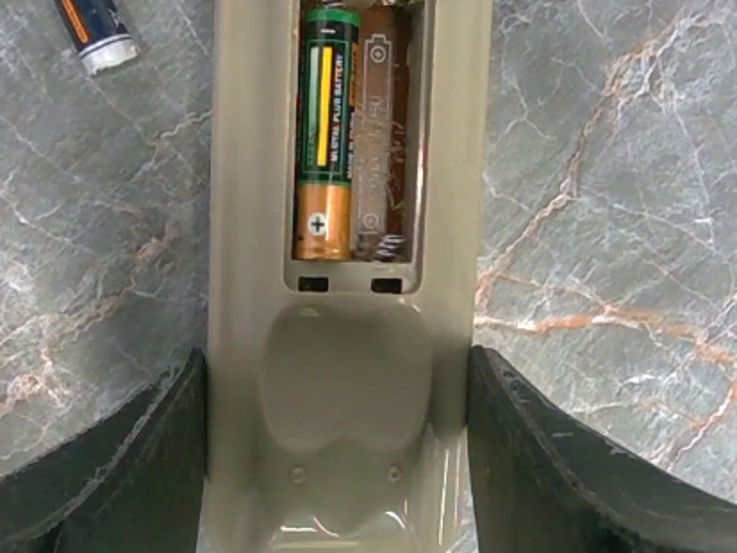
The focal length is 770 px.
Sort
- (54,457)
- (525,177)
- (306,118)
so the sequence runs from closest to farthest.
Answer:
(54,457), (306,118), (525,177)

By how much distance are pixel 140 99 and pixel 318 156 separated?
0.04m

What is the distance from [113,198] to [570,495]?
0.331 feet

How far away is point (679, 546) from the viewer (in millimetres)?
59

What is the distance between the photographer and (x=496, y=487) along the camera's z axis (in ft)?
0.39

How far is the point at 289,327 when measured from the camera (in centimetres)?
13.7

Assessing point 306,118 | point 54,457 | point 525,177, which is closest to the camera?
point 54,457

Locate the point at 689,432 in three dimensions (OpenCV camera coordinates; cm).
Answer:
(7.4, 3.6, 18.0)

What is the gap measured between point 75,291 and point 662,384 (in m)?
0.13

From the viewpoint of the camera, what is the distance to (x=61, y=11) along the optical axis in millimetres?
131

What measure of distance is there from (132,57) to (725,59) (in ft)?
0.41

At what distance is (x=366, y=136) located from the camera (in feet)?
0.46

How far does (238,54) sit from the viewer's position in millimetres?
131

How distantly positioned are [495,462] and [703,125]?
0.10 metres

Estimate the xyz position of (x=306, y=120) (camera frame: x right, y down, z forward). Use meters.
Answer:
(-0.011, -0.027, 0.136)

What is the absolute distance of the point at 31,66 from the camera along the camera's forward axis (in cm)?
13.8

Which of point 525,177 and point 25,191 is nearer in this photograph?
point 25,191

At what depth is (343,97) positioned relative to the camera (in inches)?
5.34

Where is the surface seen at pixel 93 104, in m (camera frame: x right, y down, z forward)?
(-0.051, -0.032, 0.141)

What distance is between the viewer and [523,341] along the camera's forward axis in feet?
0.55

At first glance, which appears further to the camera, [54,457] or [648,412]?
[648,412]

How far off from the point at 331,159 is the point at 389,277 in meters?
0.02
